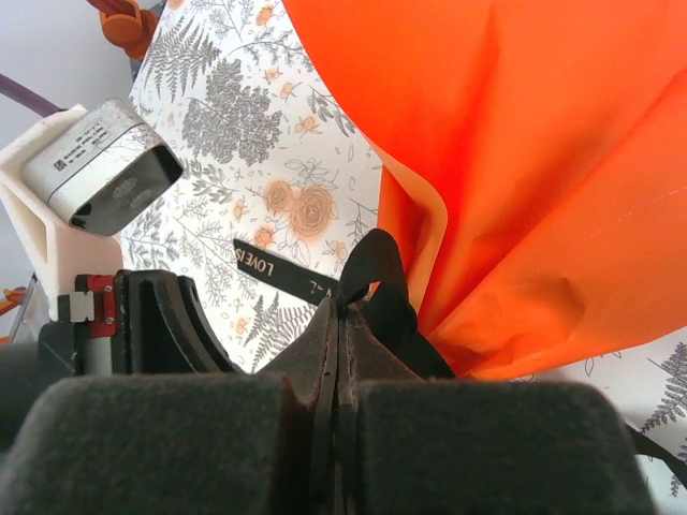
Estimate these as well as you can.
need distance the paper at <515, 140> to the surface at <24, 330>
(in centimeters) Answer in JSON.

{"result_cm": 75.4}

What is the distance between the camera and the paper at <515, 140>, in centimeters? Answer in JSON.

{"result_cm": 20.7}

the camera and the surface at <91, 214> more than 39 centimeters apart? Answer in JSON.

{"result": false}

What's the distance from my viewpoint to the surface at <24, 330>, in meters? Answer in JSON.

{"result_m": 0.650}

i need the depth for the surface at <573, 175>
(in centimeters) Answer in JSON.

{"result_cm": 19.7}

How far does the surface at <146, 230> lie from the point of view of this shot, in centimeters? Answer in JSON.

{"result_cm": 48.6}

